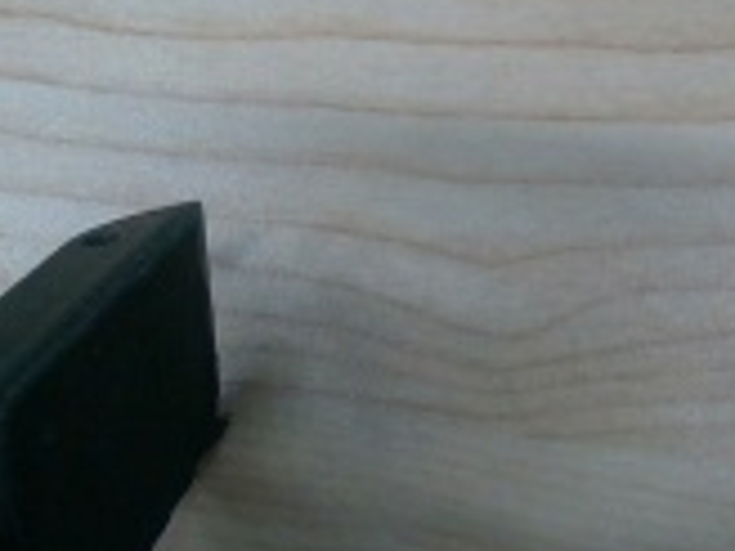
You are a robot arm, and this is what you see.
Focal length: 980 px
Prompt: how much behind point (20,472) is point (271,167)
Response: Approximately 5.1 cm.

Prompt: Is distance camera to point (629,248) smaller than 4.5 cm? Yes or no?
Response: No.

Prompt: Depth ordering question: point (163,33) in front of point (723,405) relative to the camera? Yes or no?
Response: No.

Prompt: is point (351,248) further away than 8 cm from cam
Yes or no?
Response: Yes.

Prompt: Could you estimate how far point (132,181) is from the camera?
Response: Estimated at 11.9 cm.

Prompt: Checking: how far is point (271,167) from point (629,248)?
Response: Looks like 4.3 cm.

